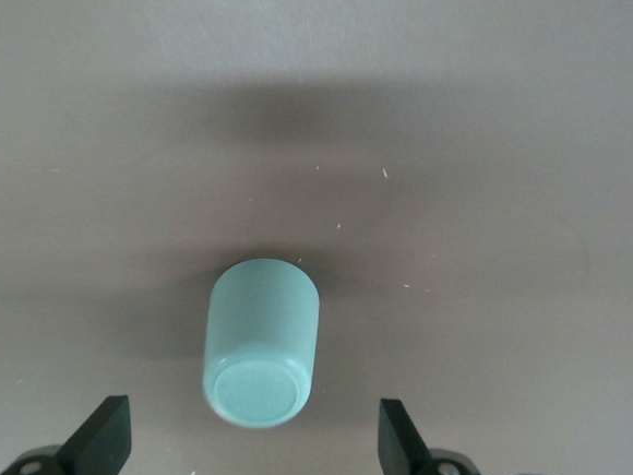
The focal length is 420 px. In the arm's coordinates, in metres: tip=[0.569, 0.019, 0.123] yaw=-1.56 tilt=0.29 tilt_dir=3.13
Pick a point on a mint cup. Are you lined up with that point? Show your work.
Mint cup: pixel (265, 301)
Where the gripper would land: (265, 309)
Gap right in the image ≈ 0.000 m
Gap up in the image ≈ -0.002 m
Image right, in the arm's axes = (cos(yaw), sin(yaw)) = (cos(-1.56), sin(-1.56)) = (0.011, -1.000)
Image up, in the arm's axes = (-sin(yaw), cos(yaw)) = (1.000, 0.011)
Move = gap right · image right + gap up · image up = 0.000 · (0.011, -1.000) + (-0.002) · (1.000, 0.011) = (-0.002, 0.000) m
Goal = tip + move = (0.569, 0.019) + (-0.002, 0.000) = (0.567, 0.019) m
Distance to move = √((-0.002)² + 0.000²) = 0.002 m
Lined up (within 0.02 m)? 0.002 < 0.02, so yes
